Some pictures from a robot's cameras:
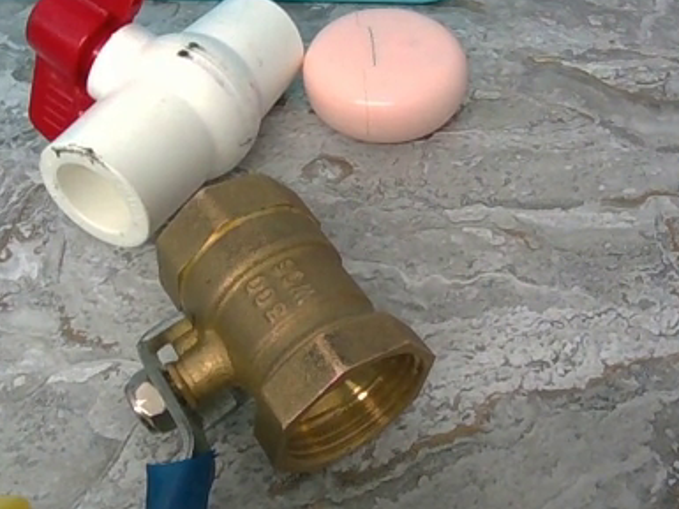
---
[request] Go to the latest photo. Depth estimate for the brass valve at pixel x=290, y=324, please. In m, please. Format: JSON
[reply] {"answer_m": 0.131}
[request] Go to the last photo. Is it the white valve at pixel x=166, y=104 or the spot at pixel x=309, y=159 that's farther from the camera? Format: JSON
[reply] {"answer": "spot at pixel x=309, y=159"}
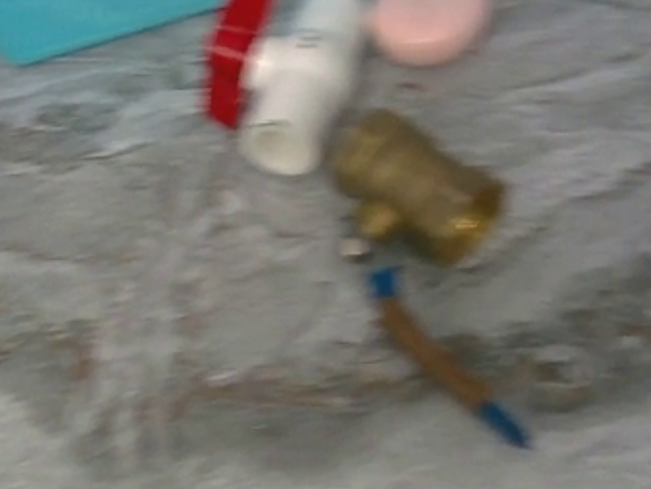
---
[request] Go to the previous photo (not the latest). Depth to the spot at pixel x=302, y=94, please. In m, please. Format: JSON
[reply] {"answer_m": 0.219}
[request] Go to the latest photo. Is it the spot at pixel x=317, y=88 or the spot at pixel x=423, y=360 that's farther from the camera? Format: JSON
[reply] {"answer": "spot at pixel x=317, y=88"}
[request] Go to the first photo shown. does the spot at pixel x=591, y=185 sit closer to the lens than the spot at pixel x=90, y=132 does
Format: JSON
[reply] {"answer": false}
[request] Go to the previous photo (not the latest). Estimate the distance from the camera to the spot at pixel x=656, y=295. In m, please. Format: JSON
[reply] {"answer_m": 0.172}
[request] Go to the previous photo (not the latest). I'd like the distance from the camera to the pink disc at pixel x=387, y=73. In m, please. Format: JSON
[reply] {"answer_m": 0.197}
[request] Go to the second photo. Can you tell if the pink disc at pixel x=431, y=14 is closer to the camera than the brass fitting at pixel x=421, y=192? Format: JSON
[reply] {"answer": false}
